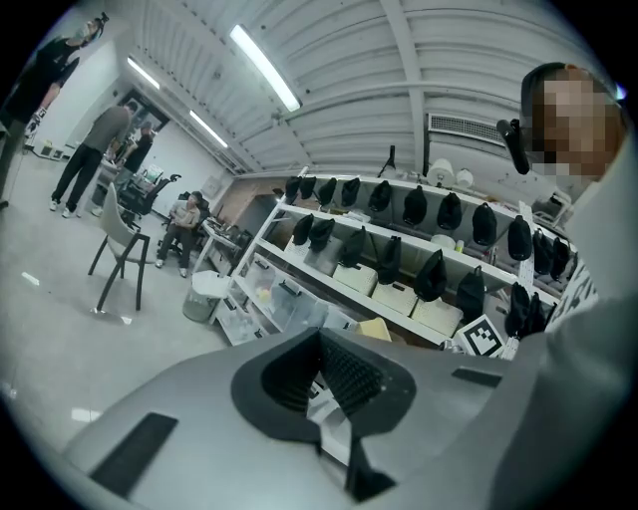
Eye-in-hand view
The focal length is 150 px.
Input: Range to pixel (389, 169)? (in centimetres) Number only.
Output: 119.4
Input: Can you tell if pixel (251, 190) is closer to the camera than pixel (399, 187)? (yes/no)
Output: no
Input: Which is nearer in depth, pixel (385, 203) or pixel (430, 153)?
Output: pixel (385, 203)
